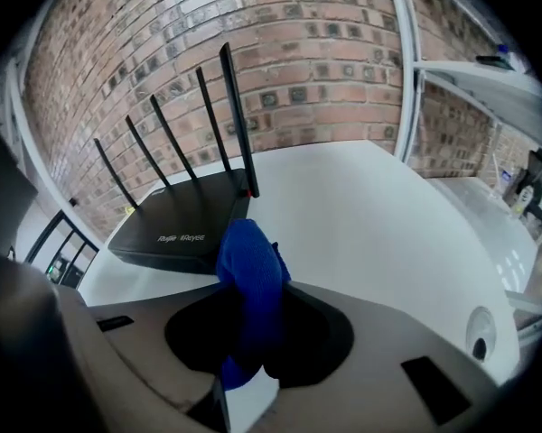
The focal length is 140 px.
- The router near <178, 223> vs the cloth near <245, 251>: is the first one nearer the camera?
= no
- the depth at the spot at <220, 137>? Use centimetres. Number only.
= 21.5
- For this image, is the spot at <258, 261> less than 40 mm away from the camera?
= no
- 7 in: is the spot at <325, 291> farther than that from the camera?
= no
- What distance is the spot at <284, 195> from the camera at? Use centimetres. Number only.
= 24.2
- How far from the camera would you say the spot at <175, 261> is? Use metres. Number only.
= 0.127
